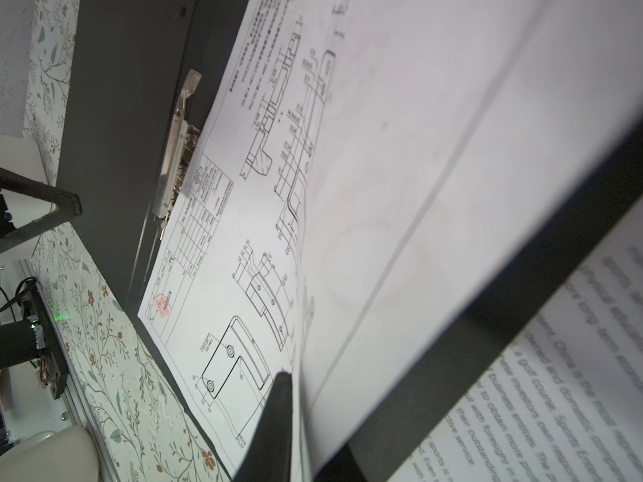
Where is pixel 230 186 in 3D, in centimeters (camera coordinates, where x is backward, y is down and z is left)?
(-17.9, -3.5, 6.3)

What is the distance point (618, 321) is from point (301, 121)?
14.8 centimetres

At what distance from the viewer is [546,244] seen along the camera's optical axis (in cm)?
10.7

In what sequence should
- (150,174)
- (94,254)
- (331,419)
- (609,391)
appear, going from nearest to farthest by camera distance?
(609,391), (331,419), (150,174), (94,254)

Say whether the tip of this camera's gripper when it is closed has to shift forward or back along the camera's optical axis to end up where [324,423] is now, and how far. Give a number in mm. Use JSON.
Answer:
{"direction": "back", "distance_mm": 25}

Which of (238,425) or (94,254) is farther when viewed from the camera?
(94,254)

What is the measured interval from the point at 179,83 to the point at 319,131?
0.454 feet

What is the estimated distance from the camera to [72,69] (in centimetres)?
30.1

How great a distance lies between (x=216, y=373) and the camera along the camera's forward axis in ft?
0.67

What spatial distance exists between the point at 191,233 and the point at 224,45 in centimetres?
12.7

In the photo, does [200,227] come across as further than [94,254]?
No

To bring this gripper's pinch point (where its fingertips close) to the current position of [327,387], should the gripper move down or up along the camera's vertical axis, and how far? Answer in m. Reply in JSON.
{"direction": "down", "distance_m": 0.030}

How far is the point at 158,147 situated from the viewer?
219 millimetres

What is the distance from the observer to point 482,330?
119 mm

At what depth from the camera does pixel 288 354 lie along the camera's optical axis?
168 mm

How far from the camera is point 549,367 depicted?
111 mm

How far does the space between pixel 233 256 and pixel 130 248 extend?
0.495 feet

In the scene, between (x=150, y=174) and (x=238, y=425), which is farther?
(x=150, y=174)

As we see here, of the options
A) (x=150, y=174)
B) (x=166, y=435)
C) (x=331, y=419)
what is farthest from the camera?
(x=166, y=435)

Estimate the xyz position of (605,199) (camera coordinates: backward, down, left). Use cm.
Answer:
(-9.9, -1.3, -9.5)

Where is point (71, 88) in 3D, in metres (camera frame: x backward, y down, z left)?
(-0.304, -0.177, 0.311)

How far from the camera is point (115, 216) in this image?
0.27m

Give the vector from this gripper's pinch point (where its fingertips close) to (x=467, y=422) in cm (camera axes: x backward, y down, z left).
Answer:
(-3.1, 2.6, -7.3)

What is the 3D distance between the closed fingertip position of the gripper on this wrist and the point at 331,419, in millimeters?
79

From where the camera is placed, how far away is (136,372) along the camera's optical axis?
27.4 centimetres

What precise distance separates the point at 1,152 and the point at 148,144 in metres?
0.33

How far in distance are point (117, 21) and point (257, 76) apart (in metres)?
0.21
